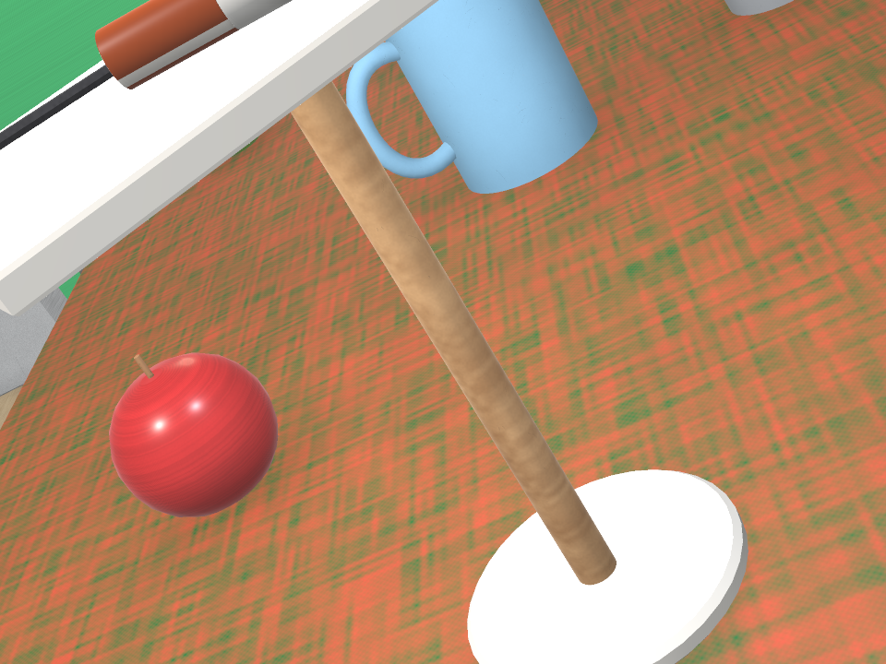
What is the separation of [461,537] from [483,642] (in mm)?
64

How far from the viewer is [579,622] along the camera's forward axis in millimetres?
364

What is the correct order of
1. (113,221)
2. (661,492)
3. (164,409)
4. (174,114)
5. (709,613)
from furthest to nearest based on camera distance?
1. (164,409)
2. (661,492)
3. (709,613)
4. (174,114)
5. (113,221)

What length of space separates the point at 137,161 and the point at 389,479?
0.889ft

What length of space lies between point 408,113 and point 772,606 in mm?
541

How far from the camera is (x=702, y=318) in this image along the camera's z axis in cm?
47.3

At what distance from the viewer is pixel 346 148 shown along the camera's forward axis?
0.310 m

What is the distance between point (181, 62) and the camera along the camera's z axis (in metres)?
0.287

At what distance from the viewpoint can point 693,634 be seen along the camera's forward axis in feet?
1.124

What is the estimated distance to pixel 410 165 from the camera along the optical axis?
65.4 centimetres

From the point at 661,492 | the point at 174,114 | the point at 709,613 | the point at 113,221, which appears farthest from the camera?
the point at 661,492

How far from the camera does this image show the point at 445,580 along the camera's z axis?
1.388ft

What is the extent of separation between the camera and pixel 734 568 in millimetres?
353

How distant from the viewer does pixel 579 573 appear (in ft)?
1.224

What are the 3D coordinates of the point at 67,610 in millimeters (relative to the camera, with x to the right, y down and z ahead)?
(-149, 111, 529)

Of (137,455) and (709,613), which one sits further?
(137,455)

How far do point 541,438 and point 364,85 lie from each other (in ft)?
1.056

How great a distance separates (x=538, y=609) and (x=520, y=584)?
0.014m

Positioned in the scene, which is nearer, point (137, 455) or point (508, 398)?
point (508, 398)

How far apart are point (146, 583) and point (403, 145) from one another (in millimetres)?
355

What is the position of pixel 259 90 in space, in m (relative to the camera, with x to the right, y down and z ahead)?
(-0.033, -0.043, 0.238)

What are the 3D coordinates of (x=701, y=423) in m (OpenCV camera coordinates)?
(0.082, 0.029, 0.423)
